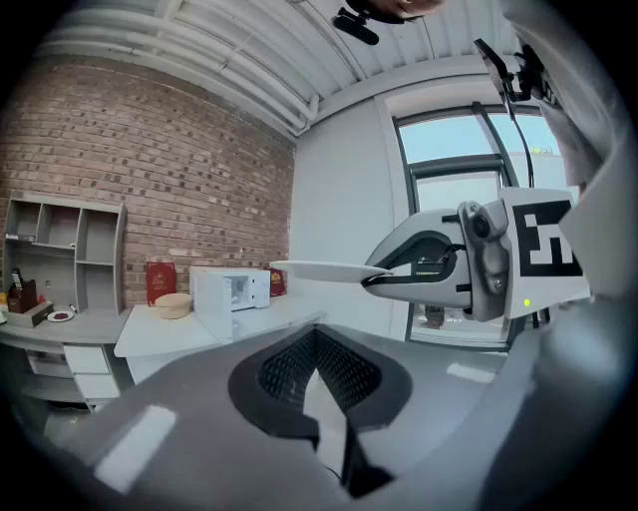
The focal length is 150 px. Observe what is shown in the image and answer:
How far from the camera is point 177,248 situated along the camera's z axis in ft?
2.53

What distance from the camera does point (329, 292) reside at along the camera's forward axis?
116.4cm

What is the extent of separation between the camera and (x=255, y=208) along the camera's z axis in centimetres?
123.7

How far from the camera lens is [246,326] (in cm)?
63.8

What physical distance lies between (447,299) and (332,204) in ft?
4.08

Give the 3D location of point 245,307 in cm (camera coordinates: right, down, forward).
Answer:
(-44.2, 33.6, 85.0)

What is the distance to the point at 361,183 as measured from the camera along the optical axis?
110.2 cm

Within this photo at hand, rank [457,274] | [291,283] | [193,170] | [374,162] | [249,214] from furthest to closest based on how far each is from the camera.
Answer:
[291,283], [249,214], [374,162], [193,170], [457,274]

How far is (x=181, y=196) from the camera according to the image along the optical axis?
30.21 inches

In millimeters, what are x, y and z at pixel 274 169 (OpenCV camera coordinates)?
(-431, -853, 1377)

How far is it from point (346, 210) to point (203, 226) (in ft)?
3.53

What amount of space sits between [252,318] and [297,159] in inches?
65.88

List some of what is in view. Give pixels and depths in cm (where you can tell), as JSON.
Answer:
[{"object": "red box", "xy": [160, 281]}, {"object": "white counter", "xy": [279, 317], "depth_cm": 80.7}, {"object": "tan round container", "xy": [172, 305]}, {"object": "white tabletop", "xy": [164, 337]}, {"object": "microwave", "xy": [234, 291]}]

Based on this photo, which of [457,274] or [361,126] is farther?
[361,126]

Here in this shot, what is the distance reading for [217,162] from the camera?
93.8 cm

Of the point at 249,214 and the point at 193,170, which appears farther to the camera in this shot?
the point at 249,214

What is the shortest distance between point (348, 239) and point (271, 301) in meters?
0.76

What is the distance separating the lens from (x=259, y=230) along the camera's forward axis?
1.28m
